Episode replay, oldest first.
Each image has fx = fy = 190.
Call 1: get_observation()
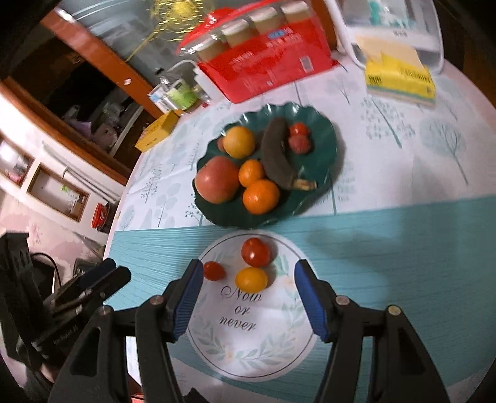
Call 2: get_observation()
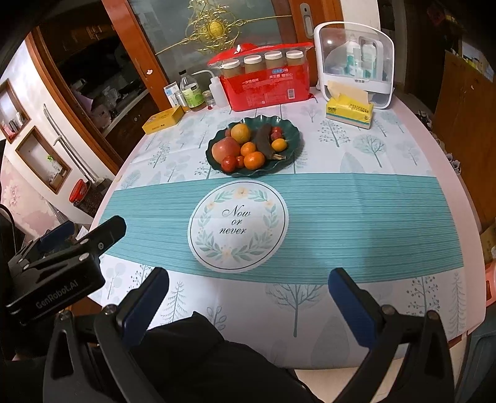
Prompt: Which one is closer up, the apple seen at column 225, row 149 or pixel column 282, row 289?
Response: pixel column 282, row 289

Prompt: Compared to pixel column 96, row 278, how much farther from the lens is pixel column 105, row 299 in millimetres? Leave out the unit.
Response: 256

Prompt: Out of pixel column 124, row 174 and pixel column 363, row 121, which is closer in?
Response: pixel column 363, row 121

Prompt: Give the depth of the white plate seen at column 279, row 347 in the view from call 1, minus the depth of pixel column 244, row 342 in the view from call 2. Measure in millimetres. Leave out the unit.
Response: -73

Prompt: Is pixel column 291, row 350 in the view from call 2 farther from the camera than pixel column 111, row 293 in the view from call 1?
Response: Yep

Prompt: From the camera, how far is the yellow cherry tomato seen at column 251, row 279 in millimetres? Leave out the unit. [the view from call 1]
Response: 196

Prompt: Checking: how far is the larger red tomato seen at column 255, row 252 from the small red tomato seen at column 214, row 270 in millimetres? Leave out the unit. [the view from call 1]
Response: 64

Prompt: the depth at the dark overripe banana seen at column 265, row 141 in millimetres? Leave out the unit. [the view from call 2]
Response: 419

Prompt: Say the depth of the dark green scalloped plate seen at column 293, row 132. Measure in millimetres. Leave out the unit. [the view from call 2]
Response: 442

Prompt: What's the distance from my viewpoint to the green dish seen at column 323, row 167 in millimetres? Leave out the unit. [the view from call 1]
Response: 216

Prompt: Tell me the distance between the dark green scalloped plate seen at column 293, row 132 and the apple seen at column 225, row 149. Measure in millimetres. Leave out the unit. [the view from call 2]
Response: 179

